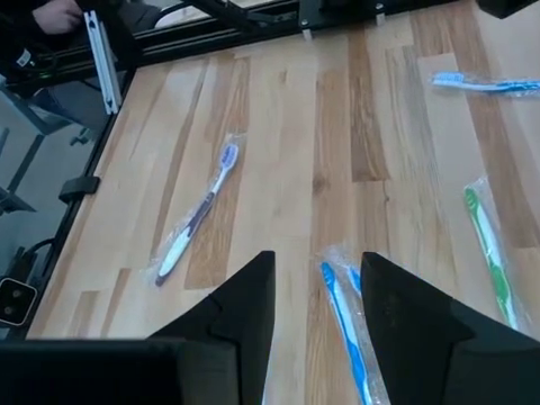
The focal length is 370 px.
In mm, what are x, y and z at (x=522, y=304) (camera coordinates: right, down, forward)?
(202, 82, 282)

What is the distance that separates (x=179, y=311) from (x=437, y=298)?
336mm

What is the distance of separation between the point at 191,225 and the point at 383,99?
274 millimetres

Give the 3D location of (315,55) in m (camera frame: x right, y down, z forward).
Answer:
(0.066, -0.211, 0.523)

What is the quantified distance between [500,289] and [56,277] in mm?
471

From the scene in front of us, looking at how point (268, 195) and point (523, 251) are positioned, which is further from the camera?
point (268, 195)

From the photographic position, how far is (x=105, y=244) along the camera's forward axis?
1.479 feet

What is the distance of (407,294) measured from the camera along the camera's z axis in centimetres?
7.5

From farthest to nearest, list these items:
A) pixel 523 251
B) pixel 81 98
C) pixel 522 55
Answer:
pixel 81 98
pixel 522 55
pixel 523 251

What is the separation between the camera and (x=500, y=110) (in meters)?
0.382

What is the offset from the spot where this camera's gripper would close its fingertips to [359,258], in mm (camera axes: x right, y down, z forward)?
(71, 34, 235)

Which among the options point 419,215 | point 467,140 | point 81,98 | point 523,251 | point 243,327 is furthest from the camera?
point 81,98

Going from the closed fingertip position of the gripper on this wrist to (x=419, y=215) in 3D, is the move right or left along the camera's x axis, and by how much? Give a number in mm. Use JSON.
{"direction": "right", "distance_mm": 130}

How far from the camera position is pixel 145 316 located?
380 mm

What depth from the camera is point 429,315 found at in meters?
0.066

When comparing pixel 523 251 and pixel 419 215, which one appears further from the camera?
pixel 419 215

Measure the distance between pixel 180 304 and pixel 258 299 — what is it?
32.7cm

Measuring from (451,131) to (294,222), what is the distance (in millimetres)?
198

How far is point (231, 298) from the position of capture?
0.073 m

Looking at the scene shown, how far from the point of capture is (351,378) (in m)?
0.292

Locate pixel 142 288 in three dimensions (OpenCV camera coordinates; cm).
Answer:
(-13.8, 9.4, 40.0)

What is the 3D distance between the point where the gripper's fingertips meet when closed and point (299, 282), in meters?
0.248

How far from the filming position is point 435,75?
435 mm

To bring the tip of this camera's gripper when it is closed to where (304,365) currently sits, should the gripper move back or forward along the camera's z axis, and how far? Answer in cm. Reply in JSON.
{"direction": "forward", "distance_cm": 20.1}

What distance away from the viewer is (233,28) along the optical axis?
57.8 centimetres

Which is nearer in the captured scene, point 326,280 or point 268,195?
point 326,280

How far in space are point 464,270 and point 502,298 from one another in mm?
36
